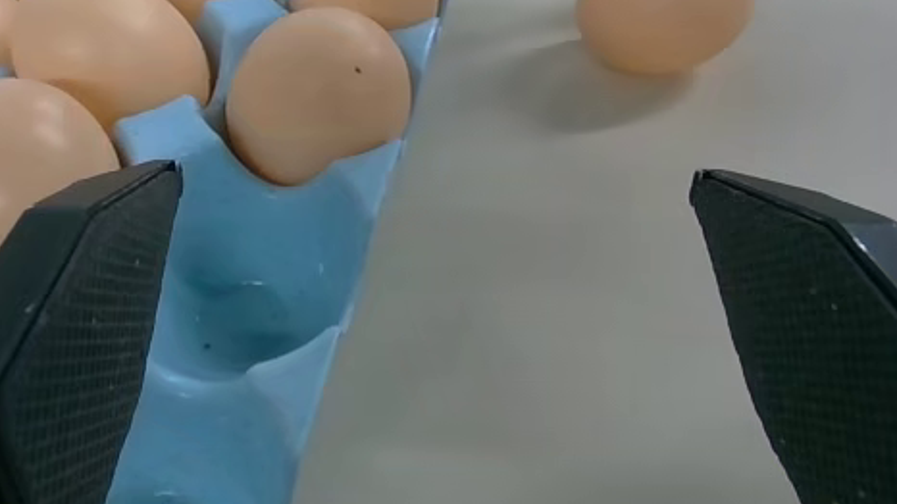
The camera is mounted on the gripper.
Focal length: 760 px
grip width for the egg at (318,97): 1.7 inches
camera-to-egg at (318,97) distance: 6.5 inches
